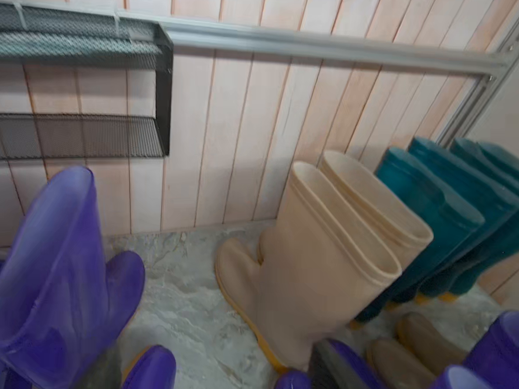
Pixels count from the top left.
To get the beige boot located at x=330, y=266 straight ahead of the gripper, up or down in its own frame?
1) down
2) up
1) down
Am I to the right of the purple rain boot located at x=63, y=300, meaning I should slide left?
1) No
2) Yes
2) Yes
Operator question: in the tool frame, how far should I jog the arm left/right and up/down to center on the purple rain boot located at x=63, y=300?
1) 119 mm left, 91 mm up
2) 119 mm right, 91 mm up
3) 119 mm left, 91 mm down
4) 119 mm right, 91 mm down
3) 119 mm left, 91 mm down
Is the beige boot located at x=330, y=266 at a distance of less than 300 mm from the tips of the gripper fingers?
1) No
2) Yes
2) Yes
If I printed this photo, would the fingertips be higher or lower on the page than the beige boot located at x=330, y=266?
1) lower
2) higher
1) lower
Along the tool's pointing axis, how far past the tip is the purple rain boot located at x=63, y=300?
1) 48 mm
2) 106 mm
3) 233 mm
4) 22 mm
2) 106 mm
